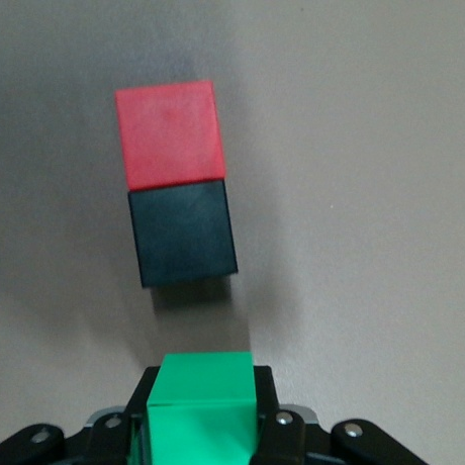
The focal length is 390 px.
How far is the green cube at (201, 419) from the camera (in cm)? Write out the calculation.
True size ≈ 3.2 cm
Edge pixels: (149, 419), (256, 419)
Apparent size = 256 - 149 = 107 px
Distance = focal length × true size / apparent size = 390 × 3.2 / 107 = 11.7 cm
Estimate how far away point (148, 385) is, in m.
0.14
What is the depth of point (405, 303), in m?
0.18
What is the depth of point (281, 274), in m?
0.18
